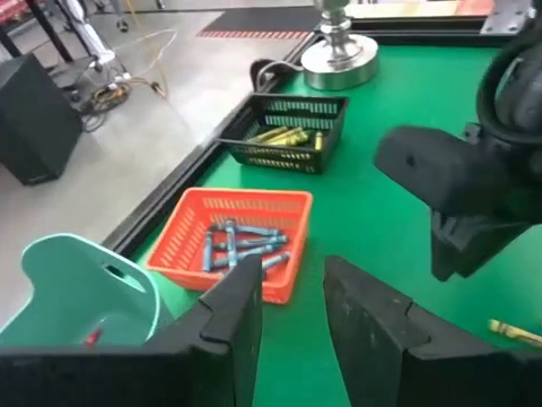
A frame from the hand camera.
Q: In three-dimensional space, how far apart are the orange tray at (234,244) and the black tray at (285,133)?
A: About 0.203 m.
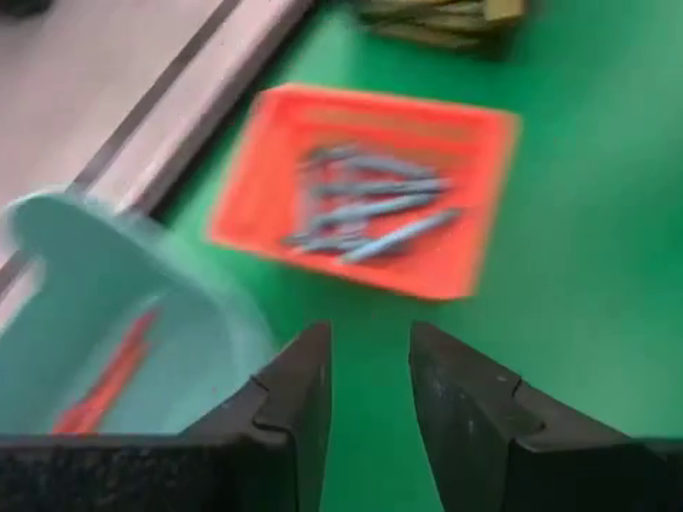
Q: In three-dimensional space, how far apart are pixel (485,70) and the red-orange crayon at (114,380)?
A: About 0.344 m.
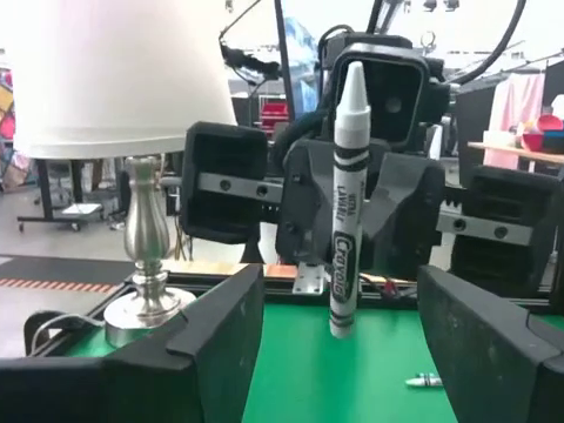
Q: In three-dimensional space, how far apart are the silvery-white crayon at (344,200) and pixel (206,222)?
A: About 0.118 m.
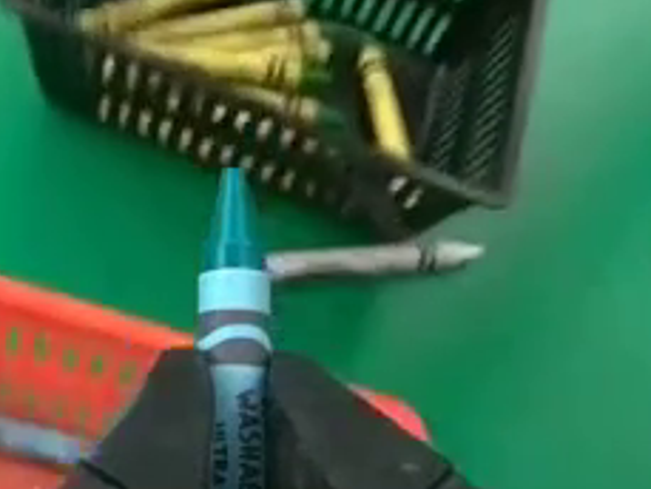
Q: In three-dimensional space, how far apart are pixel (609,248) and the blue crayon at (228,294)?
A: About 0.264 m.
